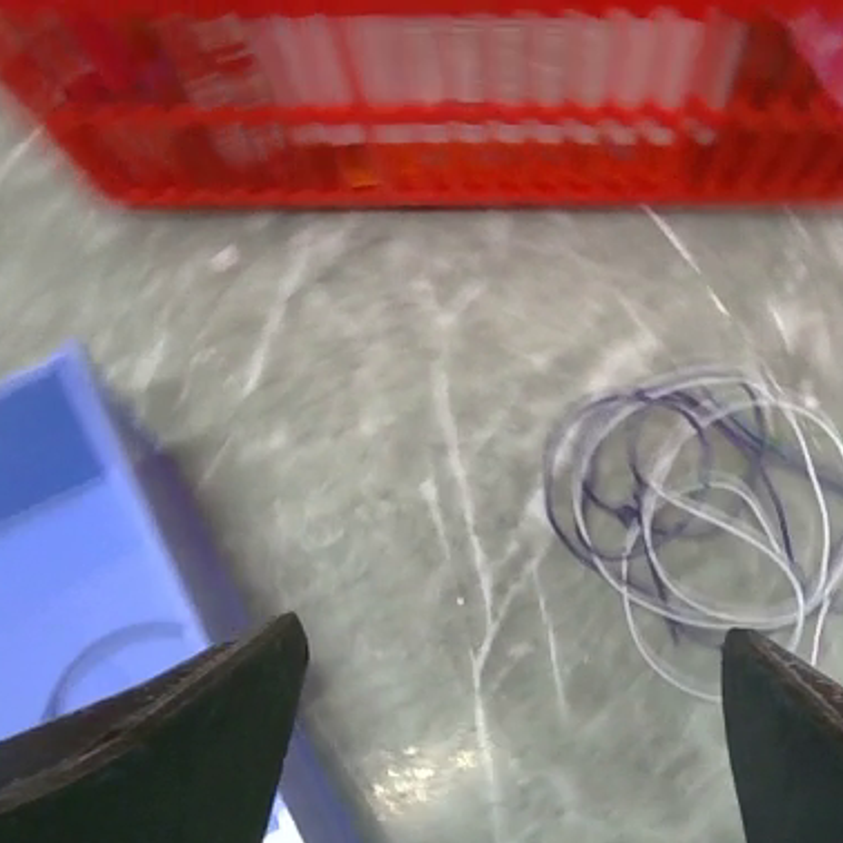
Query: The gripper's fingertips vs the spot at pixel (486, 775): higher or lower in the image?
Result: Higher.
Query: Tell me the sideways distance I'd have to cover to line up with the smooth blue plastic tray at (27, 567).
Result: Left 190 mm.
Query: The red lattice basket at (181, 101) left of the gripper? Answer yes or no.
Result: Yes.
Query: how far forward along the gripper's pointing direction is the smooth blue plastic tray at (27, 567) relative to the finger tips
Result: 116 mm.
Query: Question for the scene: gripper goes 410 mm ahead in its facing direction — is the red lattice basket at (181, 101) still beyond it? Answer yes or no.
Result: No.
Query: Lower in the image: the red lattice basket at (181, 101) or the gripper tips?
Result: The gripper tips.
